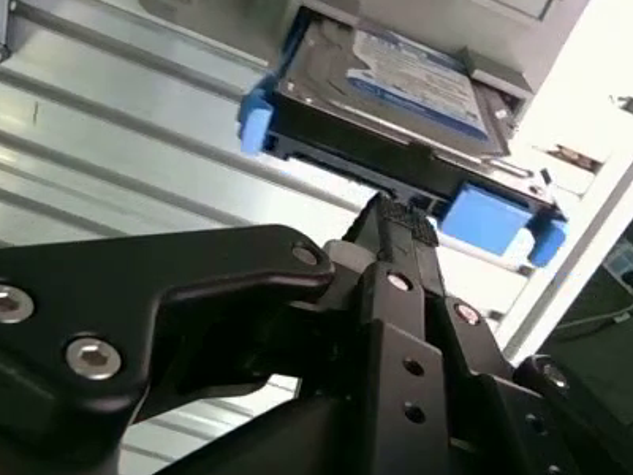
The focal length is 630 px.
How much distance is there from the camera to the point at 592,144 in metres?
0.359

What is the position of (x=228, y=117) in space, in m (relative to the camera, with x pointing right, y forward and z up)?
(-0.051, 0.372, 0.069)

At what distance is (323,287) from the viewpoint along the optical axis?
11.3 centimetres

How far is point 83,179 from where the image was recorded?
0.399m

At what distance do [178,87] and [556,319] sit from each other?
0.284m

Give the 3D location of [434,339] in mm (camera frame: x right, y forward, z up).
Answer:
(24, 125, -21)

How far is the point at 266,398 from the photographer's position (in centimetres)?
47.8

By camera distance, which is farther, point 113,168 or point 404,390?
point 113,168

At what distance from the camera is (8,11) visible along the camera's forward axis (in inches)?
13.72

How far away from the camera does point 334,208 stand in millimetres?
395

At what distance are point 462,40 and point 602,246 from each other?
0.163 m

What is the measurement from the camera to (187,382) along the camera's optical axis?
105 mm

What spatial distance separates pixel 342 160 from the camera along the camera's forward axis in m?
0.212

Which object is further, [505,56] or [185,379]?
[505,56]

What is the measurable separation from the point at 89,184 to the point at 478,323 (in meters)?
0.327

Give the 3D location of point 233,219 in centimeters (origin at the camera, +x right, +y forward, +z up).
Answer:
(-5.2, 40.5, 1.1)

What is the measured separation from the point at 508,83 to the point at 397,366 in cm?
24.2

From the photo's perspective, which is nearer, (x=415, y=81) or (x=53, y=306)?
(x=53, y=306)

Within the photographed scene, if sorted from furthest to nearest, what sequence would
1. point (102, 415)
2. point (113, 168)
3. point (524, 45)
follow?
point (113, 168) > point (524, 45) > point (102, 415)

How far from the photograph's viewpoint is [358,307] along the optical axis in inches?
4.47

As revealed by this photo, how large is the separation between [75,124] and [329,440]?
0.344 meters

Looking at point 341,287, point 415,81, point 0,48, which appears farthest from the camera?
point 0,48

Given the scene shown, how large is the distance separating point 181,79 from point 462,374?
11.63 inches
